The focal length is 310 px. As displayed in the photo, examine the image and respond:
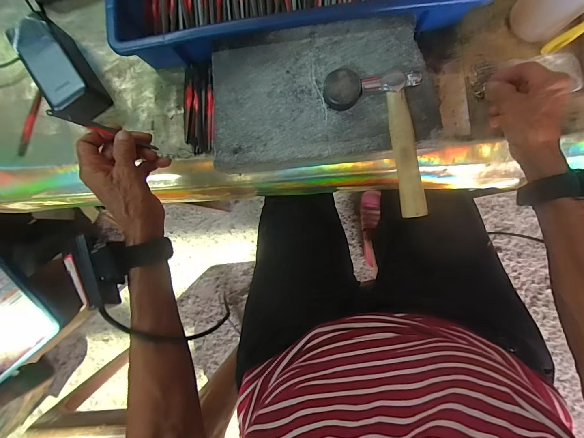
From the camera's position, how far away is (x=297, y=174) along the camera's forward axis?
39.6cm

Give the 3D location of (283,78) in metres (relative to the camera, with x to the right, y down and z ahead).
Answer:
(-0.009, -0.157, 0.333)

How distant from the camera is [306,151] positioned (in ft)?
1.088

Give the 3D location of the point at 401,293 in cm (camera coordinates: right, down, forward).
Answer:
(15.0, 10.1, 43.2)

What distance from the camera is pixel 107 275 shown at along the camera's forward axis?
0.283m

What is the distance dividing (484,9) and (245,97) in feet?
1.050

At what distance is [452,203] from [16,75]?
63.0 centimetres

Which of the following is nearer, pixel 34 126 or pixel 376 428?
pixel 376 428

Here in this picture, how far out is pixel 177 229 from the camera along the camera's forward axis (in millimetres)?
924

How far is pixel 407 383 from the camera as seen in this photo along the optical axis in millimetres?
252

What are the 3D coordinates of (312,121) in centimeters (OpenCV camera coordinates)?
(2.2, -10.8, 33.1)

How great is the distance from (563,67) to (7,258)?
1.085m

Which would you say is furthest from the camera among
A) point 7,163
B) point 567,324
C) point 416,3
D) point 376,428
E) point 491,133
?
point 7,163

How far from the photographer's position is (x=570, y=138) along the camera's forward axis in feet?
1.195

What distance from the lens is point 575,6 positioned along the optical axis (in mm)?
305

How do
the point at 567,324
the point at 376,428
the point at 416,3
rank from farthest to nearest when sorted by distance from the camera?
the point at 416,3
the point at 567,324
the point at 376,428

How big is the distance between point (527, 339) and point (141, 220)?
1.447 ft

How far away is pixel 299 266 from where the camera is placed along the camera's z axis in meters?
0.454

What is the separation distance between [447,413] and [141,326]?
25.7cm

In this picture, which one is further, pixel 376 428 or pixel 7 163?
pixel 7 163

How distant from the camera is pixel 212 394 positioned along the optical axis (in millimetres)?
640

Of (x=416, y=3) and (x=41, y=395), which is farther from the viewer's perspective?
(x=41, y=395)

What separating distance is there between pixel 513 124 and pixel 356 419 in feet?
1.027
